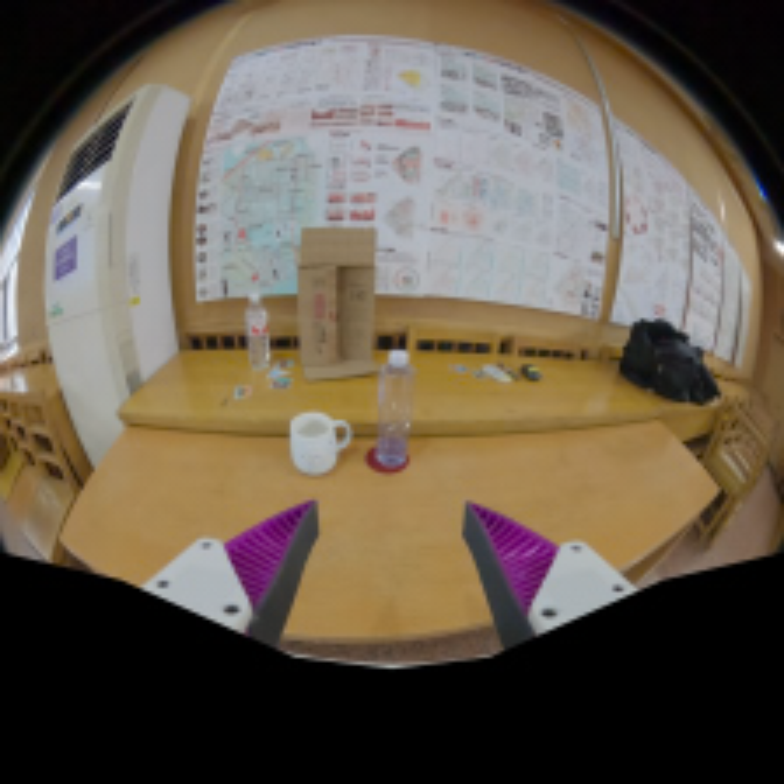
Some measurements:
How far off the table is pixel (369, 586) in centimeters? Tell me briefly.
It's 0 centimeters up.
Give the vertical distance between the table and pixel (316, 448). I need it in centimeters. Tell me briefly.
Its height is 8 centimeters.
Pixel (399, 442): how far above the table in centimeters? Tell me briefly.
Its height is 6 centimeters.
